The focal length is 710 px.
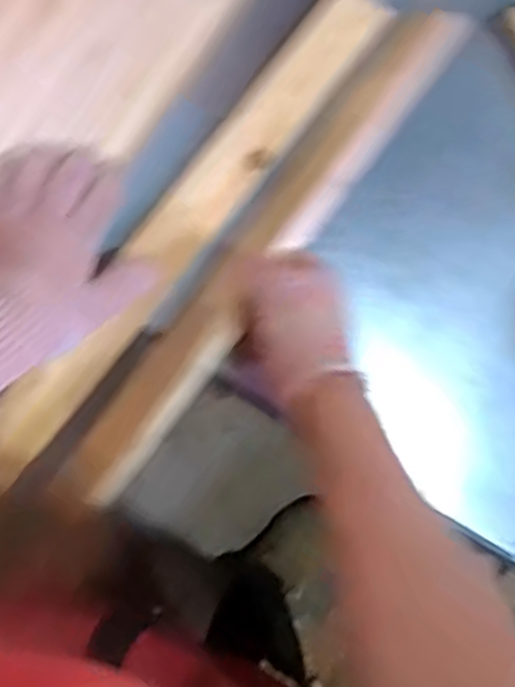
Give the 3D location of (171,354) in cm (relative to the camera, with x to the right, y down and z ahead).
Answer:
(-6.5, 0.5, 53.8)

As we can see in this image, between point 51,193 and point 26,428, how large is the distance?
0.182m

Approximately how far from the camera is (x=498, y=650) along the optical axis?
35.3cm

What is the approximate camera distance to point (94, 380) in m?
0.561

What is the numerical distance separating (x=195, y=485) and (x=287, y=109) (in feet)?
2.773

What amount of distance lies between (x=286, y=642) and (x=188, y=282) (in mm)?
437

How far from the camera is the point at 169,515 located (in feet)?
4.231

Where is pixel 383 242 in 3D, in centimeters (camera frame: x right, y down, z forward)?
(11.1, -9.2, 62.8)

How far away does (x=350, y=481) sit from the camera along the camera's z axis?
1.394ft

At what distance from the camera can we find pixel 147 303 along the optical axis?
1.800ft

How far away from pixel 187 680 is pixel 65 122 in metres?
0.460

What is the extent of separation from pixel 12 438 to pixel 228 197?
9.80 inches

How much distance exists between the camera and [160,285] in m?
0.543

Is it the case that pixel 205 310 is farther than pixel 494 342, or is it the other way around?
pixel 494 342

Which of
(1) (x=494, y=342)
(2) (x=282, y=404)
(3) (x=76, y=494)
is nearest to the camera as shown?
(2) (x=282, y=404)

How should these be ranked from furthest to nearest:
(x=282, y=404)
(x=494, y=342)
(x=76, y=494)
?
(x=494, y=342) → (x=76, y=494) → (x=282, y=404)

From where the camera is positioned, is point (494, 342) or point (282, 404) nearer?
point (282, 404)

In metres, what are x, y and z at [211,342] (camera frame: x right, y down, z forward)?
(-0.035, -0.003, 0.532)

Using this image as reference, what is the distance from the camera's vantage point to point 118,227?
21.57 inches

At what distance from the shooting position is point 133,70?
0.528 m

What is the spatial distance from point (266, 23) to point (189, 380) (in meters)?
0.330

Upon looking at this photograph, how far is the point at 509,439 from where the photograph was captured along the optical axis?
2.090 ft

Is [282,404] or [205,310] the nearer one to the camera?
[282,404]
